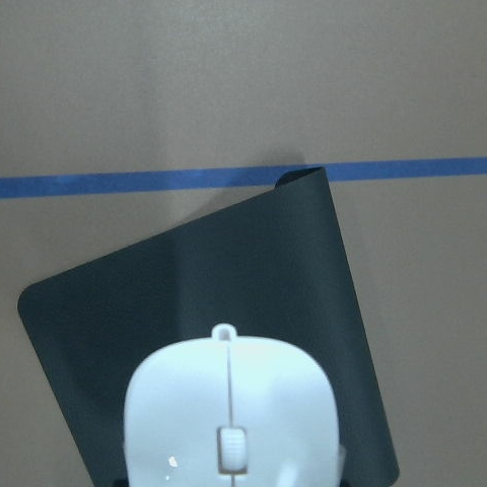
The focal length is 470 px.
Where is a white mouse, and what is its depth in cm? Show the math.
Pixel: (226, 410)
Edges: (125, 405), (335, 405)
Size in the image = 335 − 125 = 210 px
Actual size ≈ 7.2 cm
Distance from the camera = focal length × actual size / size in the image = 470 × 7.2 / 210 = 16.1 cm
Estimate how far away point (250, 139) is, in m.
0.25
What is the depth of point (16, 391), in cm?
22.9
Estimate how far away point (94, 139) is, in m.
0.23
